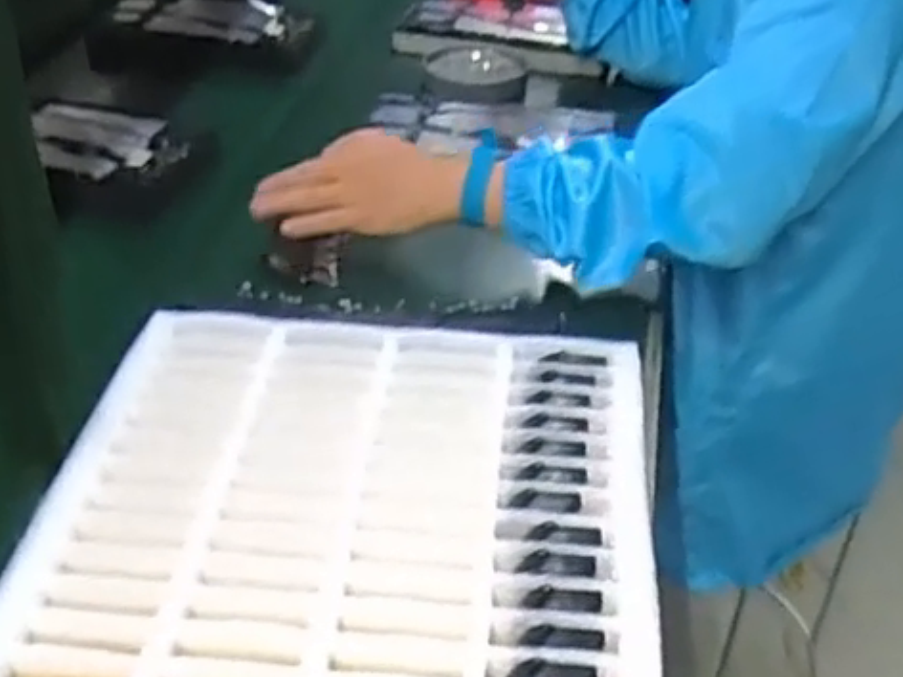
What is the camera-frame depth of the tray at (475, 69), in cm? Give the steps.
Opposite edges: (424, 67), (523, 64)
True size across the view ≈ 11.0 cm
Size in pixels = √((523 - 424)² + (67 - 64)²) = 99 px
Focal length ≈ 1080 px
Depth = focal length × true size / size in pixels = 1080 × 11.0 / 99 = 120.0 cm
